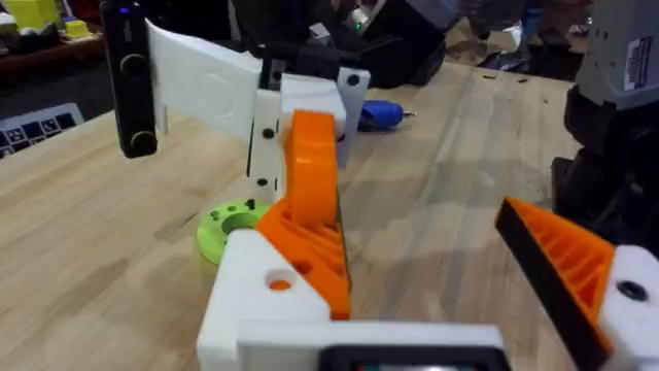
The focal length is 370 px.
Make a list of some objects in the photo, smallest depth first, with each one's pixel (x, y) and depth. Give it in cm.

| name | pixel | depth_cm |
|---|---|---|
| green plastic ring | [213, 229] | 38.8 |
| blue screwdriver | [376, 114] | 58.9 |

